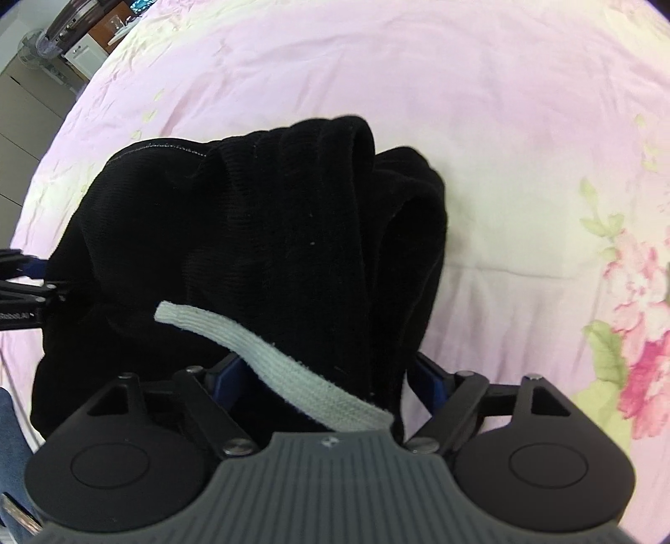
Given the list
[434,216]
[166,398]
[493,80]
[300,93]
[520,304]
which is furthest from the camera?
[300,93]

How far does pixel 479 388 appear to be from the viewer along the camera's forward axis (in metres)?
0.080

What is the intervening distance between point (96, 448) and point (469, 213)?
0.204 m

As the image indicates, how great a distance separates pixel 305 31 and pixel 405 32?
0.430ft

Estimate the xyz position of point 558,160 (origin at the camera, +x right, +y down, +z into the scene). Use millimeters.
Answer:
(164, -90, 168)

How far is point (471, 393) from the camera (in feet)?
0.256

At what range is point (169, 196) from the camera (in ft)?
0.454

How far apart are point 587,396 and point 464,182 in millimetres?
159

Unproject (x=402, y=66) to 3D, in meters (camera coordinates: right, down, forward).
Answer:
(0.065, -0.207, 0.236)

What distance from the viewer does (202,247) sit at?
13.4cm

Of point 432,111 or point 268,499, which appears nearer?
point 268,499

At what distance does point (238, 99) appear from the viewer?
278 millimetres

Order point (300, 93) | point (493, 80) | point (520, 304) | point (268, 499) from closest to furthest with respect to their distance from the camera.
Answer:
point (268, 499), point (520, 304), point (493, 80), point (300, 93)

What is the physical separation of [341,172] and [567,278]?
15.3 centimetres

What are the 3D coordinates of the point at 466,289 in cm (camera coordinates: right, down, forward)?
(7.6, 0.3, 16.5)

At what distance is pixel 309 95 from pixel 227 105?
98 millimetres

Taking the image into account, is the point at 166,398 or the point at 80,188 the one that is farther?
the point at 80,188

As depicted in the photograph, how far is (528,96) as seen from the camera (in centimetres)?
18.9

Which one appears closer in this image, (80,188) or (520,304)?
(520,304)

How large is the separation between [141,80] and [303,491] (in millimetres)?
644

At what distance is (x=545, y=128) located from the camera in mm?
177

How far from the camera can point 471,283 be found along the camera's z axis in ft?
0.543

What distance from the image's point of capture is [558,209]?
160mm
